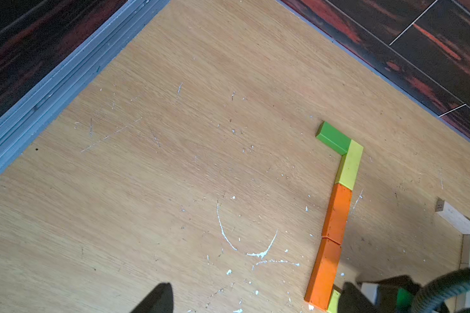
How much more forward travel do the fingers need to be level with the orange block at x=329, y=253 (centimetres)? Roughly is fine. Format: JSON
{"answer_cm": 17}
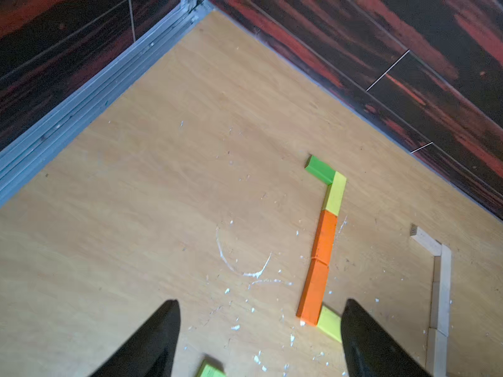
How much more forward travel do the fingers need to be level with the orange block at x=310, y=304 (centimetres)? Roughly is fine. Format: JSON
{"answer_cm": 16}
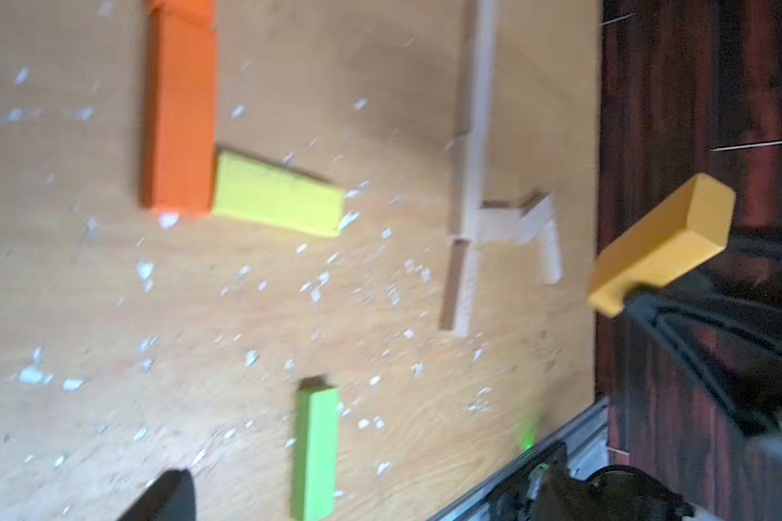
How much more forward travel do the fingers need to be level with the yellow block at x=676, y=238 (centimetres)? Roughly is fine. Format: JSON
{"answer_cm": 9}
